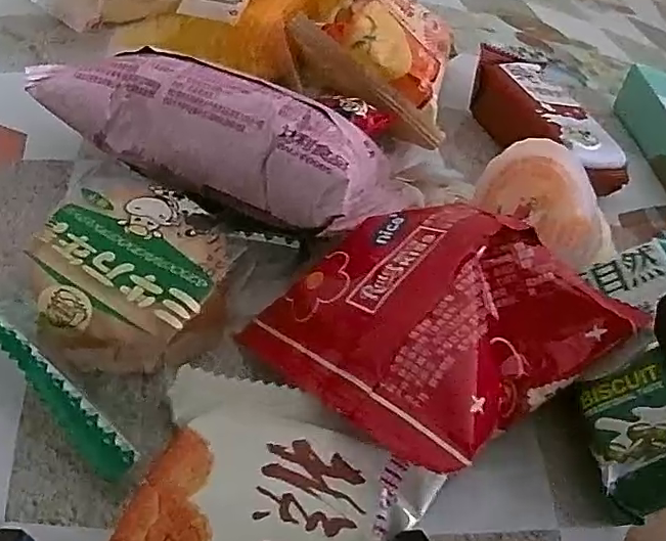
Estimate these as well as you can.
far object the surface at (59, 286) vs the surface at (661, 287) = surface at (661, 287)
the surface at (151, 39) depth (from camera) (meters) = 0.218
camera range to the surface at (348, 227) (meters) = 0.161
